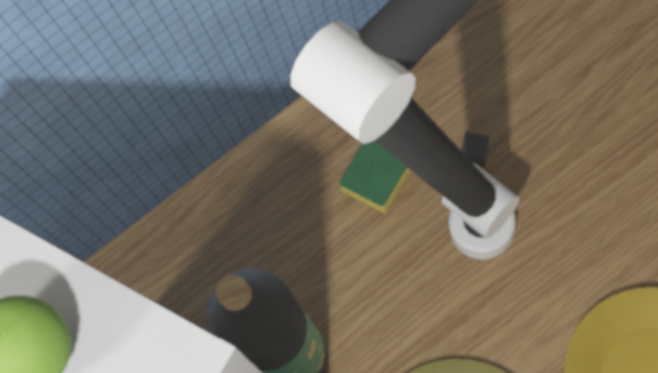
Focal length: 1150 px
Q1. Camera distance of the point at (603, 308)?
(A) 1.3 metres
(B) 2.1 metres
A1. A

Q2. Camera distance of the cube at pixel (476, 147)?
(A) 1.0 metres
(B) 1.4 metres
(C) 2.0 metres
A2. B

Q3. Camera distance of the point at (288, 308)?
(A) 1.1 metres
(B) 1.6 metres
(C) 2.4 metres
A3. A

Q4. Camera distance of the bottle at pixel (268, 329)?
(A) 0.6 metres
(B) 1.1 metres
A4. B

Q5. Camera distance of the sponge at pixel (374, 177)?
(A) 2.8 metres
(B) 1.4 metres
A5. B

Q6. Camera distance of the point at (513, 223)?
(A) 3.8 metres
(B) 2.2 metres
(C) 1.3 metres
A6. C

Q7. Out of the point at (281, 81) and the point at (476, 158), which one is the farther away?
(A) the point at (476, 158)
(B) the point at (281, 81)
A7. B

